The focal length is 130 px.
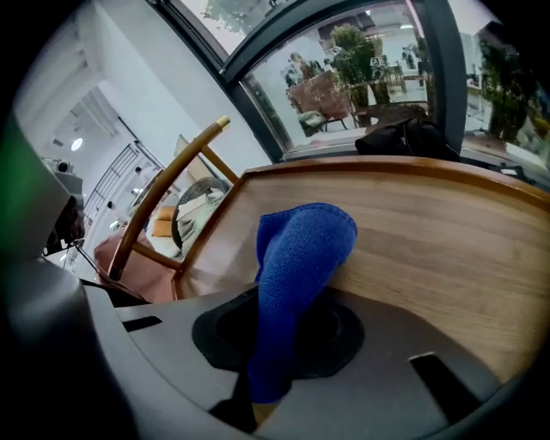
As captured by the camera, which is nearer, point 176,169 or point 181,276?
point 176,169

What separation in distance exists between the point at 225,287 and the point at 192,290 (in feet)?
0.302

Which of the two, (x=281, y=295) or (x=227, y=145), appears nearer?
(x=281, y=295)

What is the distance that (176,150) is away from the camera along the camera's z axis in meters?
0.904

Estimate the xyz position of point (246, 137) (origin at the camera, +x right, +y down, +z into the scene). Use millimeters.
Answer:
(-205, -476, 667)

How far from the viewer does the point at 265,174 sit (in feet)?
0.800

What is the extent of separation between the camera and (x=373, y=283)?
0.242 ft

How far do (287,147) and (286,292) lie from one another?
3.280ft

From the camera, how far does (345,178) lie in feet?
0.447

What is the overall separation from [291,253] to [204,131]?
11.50 inches

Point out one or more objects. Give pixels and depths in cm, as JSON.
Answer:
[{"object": "cloth", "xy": [297, 258], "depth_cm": 6.7}]

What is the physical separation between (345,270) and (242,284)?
107 mm

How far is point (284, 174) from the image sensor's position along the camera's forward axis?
0.210 m

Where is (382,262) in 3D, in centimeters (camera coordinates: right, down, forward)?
(7.3, 3.1, 7.7)

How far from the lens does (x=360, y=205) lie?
0.361ft

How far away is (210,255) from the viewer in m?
0.199

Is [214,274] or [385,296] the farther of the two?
[214,274]

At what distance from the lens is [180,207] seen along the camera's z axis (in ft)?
2.635
